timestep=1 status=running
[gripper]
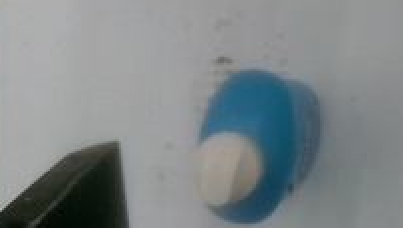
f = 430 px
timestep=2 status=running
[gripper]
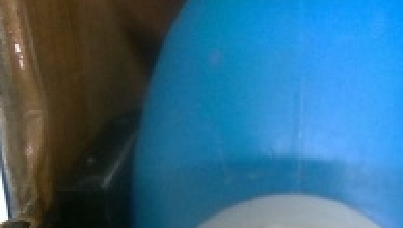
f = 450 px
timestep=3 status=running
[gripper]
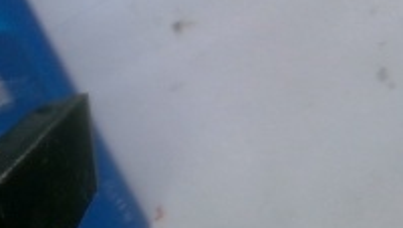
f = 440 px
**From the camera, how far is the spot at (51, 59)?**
296 mm

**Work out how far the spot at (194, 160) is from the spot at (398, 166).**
145 mm

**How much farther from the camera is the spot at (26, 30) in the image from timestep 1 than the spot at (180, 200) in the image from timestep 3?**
145 mm

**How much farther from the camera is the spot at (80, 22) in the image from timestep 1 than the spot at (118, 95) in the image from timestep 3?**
134 mm

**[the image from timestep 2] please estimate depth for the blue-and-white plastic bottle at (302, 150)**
70 mm

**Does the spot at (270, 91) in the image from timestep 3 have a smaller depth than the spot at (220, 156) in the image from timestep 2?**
No

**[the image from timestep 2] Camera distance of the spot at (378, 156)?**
70 mm

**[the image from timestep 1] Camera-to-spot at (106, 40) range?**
437 mm

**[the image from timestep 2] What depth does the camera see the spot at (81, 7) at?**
97 mm

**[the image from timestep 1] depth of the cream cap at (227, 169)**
191 mm

